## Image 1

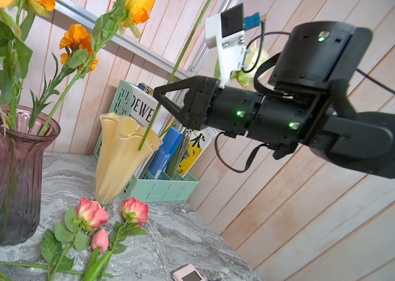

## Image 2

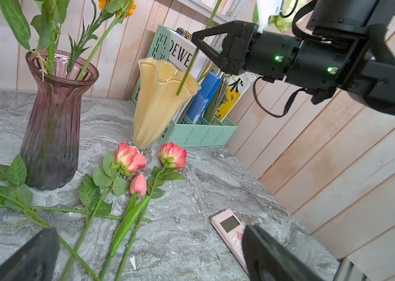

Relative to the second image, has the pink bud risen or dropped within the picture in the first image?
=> Dropped.
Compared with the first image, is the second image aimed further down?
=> Yes.
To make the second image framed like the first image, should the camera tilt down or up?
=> Up.
